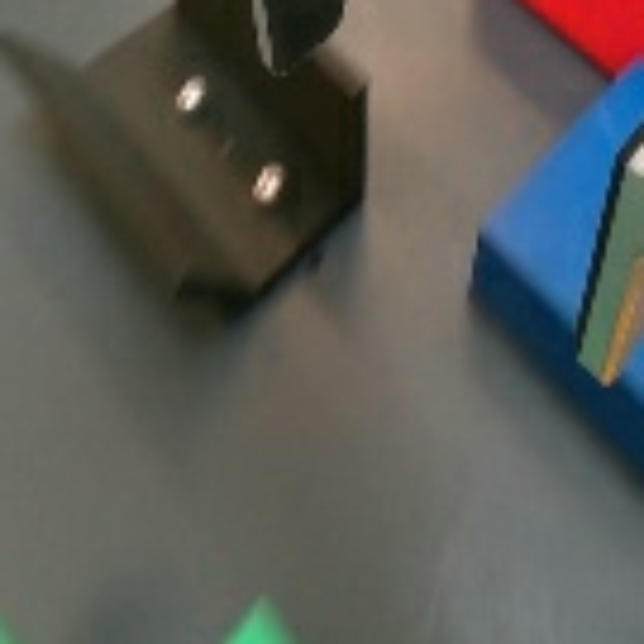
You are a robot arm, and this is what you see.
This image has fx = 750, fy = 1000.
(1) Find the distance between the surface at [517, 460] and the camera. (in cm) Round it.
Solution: Close to 26 cm.
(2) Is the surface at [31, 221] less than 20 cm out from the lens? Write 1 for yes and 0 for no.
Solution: 0
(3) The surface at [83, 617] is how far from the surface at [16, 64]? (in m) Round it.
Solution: The distance is about 0.16 m.
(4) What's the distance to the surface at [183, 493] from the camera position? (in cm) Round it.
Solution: Its depth is about 26 cm.
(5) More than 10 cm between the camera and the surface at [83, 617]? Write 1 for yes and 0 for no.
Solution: 1
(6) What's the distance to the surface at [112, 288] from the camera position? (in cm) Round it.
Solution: Depth: 29 cm.
